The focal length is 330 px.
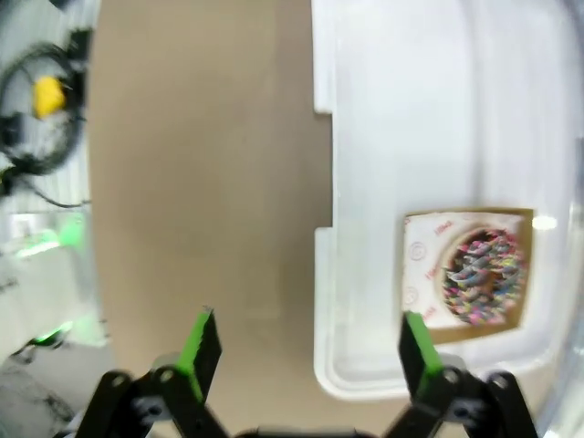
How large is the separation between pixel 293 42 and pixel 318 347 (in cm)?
28.8

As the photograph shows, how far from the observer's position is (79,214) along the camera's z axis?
458 millimetres

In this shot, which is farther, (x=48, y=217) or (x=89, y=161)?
(x=48, y=217)

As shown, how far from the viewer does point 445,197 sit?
28.9 cm

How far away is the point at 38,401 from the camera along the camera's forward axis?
1385 mm

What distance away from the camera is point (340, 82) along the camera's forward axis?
0.274 m

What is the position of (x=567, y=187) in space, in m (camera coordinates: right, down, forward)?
(0.309, -0.044, 0.279)

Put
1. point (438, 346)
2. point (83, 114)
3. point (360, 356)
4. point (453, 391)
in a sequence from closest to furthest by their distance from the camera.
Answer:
point (453, 391), point (438, 346), point (360, 356), point (83, 114)

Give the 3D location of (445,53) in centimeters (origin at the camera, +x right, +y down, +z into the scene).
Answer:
(14.7, -16.7, 26.4)

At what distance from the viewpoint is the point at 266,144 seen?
0.961 feet

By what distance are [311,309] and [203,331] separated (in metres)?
0.209

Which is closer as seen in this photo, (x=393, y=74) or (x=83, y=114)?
(x=393, y=74)

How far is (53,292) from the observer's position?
39.5cm

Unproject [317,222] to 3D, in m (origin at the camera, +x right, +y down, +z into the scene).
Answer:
(0.022, -0.004, 0.304)

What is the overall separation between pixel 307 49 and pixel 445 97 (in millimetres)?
137

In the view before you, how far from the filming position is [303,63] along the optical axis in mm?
278

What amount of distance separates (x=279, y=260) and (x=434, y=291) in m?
0.156

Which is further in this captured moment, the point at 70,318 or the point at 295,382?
the point at 70,318

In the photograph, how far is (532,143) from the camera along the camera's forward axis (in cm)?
27.5

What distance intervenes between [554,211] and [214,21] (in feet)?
1.342

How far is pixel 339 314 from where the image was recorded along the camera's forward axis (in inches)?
12.11

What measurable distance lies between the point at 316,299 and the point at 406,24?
274mm

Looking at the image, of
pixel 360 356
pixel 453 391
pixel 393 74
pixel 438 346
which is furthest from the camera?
pixel 360 356
